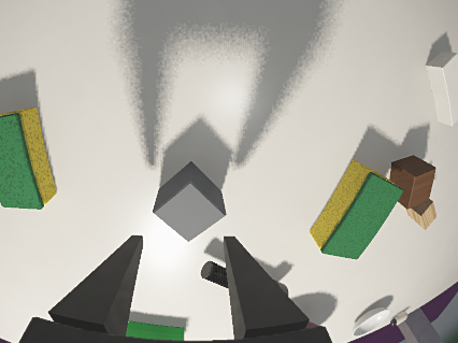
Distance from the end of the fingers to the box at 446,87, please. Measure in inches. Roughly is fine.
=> About 12 inches.
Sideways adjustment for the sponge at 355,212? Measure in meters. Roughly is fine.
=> Roughly 0.15 meters to the right for the sponge at 355,212.
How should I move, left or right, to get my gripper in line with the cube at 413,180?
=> Should be right.
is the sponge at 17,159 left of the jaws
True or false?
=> True
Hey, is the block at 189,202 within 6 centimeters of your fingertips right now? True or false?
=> True
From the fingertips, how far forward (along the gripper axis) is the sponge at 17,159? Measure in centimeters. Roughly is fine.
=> 1 centimeter along the approach axis.
